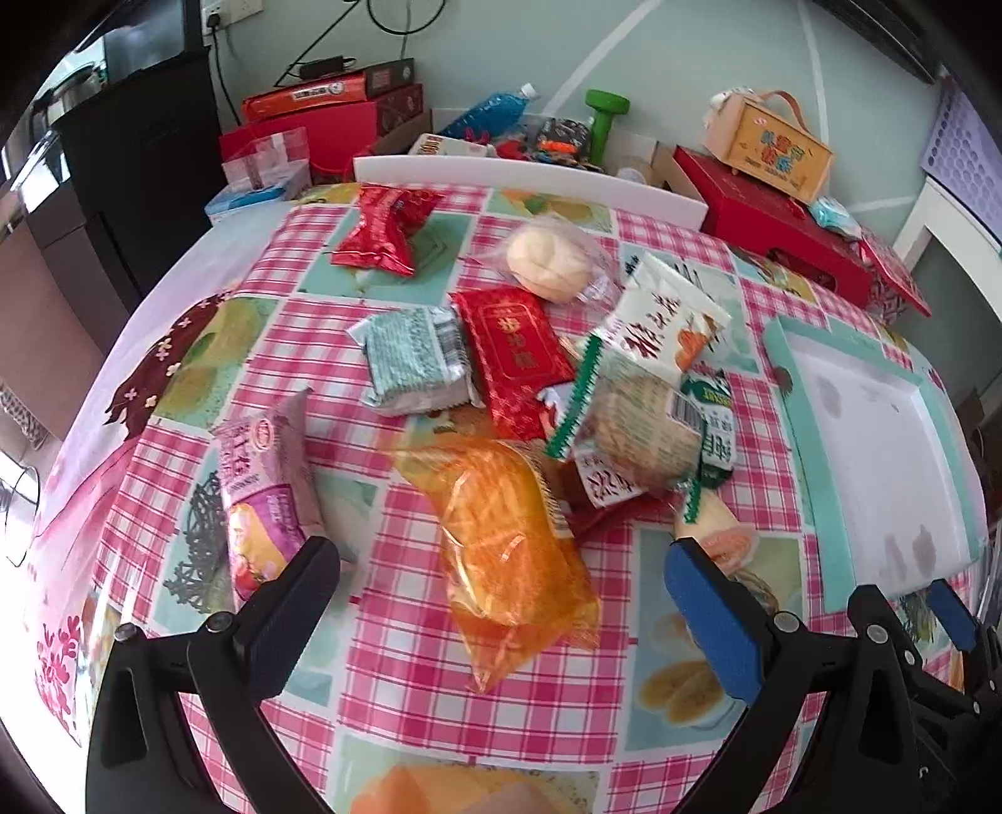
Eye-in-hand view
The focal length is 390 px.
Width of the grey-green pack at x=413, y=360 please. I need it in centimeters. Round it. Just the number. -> 5
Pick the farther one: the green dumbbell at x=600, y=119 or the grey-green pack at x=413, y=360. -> green dumbbell
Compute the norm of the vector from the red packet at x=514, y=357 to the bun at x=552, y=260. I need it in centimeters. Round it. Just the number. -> 7
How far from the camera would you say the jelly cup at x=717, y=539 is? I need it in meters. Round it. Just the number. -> 0.15
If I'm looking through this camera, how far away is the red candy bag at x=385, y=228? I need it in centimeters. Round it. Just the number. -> 24
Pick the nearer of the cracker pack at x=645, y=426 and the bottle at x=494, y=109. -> cracker pack
